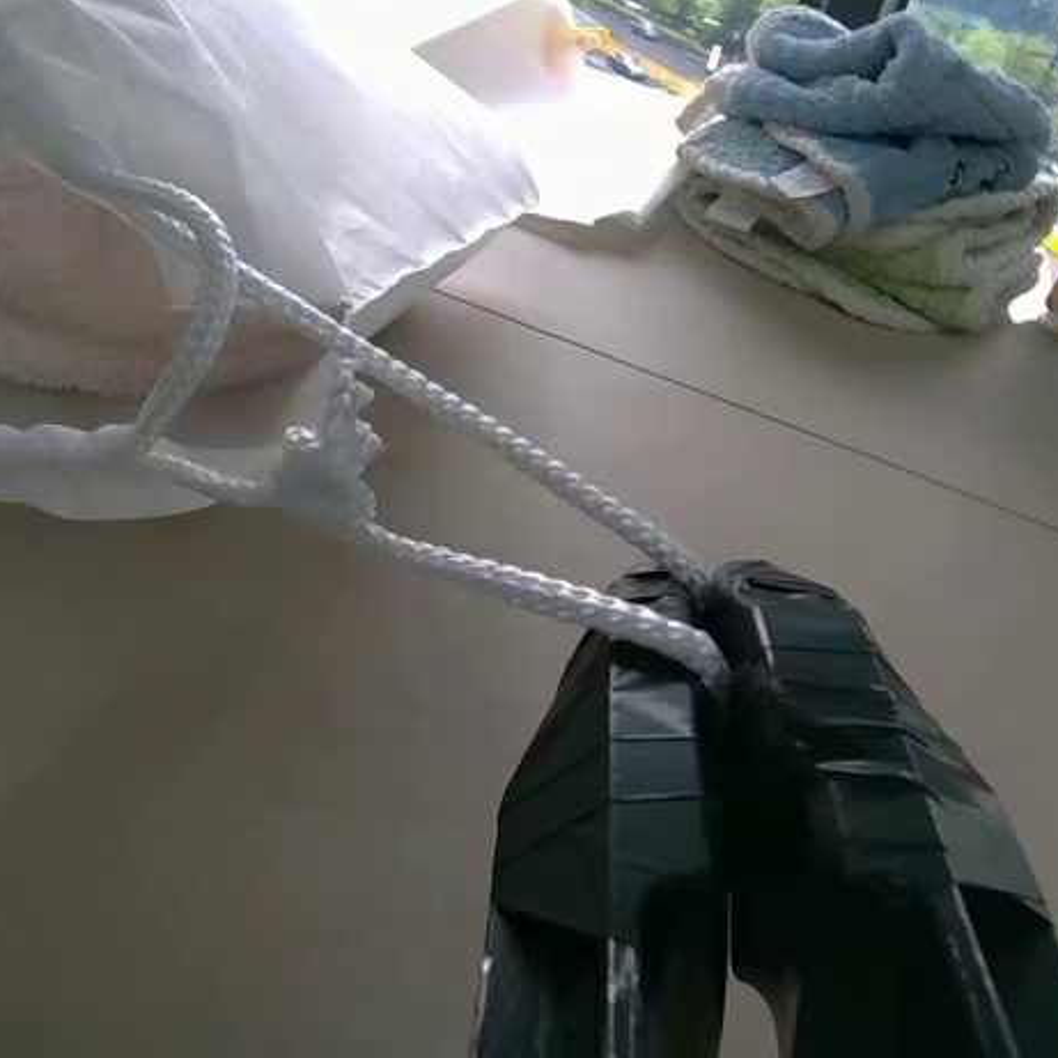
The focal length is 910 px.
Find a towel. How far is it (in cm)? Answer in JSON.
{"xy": [937, 271], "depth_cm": 34.3}
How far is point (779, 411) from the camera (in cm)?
27.7
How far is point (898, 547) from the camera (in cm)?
23.4
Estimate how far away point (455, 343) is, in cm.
26.4
